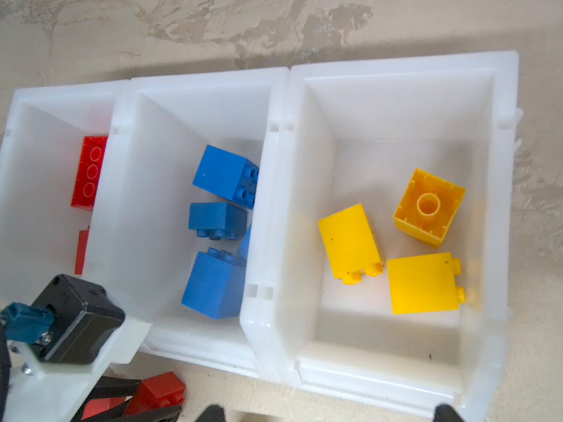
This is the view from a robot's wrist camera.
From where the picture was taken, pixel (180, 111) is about 27 centimeters away.
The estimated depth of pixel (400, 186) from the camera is 24 centimeters.
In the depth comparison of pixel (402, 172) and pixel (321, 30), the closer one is pixel (402, 172).
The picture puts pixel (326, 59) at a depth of 29 centimeters.
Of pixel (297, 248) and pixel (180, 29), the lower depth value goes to pixel (297, 248).
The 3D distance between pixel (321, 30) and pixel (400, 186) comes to 15 centimeters.
